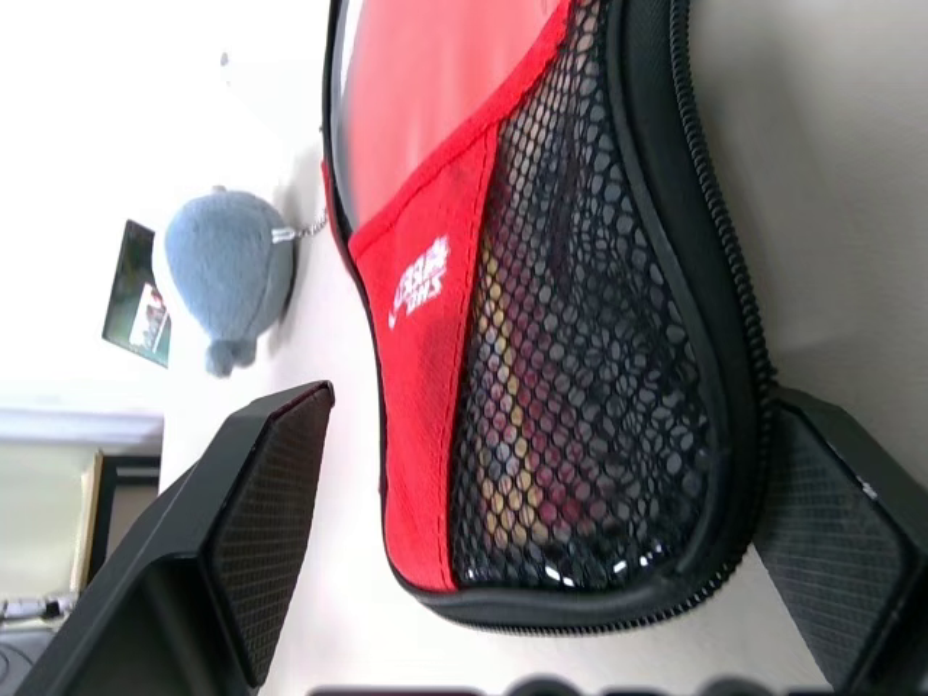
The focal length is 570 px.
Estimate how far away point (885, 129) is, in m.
0.09
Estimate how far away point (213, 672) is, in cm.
6.6
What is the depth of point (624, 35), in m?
0.10
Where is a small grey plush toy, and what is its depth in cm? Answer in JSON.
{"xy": [229, 245], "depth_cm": 32.3}
